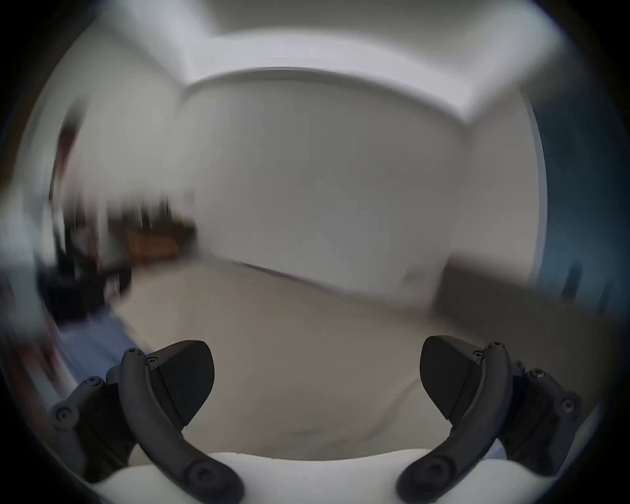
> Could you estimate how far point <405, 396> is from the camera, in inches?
Looks like 15.2 inches.
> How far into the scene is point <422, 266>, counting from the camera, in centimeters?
Around 90.3 centimeters.
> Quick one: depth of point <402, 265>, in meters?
The depth is 0.924 meters.
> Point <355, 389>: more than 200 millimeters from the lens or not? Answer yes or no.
yes
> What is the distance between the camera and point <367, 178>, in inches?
Estimated at 31.4 inches.
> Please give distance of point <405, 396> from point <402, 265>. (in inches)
Best guess: 26.3 inches.
